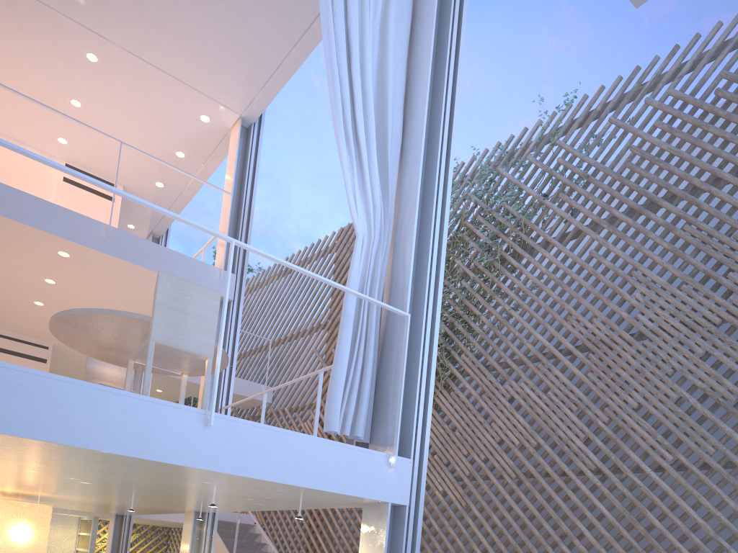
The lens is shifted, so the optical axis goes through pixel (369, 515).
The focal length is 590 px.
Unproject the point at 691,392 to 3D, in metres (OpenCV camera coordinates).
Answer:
(1.70, -0.65, 3.13)

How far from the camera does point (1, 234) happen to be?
3.13m

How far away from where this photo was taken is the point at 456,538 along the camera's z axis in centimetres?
407

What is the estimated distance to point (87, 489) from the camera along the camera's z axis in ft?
8.82

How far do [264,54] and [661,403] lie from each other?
2.88 meters

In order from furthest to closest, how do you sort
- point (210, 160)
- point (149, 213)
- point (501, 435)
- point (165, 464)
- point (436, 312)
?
point (149, 213), point (210, 160), point (501, 435), point (436, 312), point (165, 464)

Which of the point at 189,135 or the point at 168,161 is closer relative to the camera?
the point at 189,135

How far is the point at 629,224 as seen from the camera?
3.44 m

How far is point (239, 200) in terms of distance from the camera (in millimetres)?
3785

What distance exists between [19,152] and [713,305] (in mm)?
3080

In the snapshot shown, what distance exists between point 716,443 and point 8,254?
395 centimetres

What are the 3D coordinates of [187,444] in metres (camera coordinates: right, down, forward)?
(-0.49, -0.19, 1.61)

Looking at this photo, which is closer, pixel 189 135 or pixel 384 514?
pixel 384 514

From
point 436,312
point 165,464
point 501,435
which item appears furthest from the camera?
point 501,435

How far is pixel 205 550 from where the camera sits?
11.7 feet

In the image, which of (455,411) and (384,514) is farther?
(455,411)

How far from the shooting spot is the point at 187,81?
349 centimetres

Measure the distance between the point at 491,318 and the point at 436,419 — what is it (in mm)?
2068

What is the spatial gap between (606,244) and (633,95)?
973 mm

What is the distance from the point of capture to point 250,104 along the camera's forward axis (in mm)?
3633

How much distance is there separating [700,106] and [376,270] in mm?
2469

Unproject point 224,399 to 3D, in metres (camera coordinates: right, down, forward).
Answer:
(-0.89, -0.71, 3.64)

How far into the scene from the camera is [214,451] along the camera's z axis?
166 cm
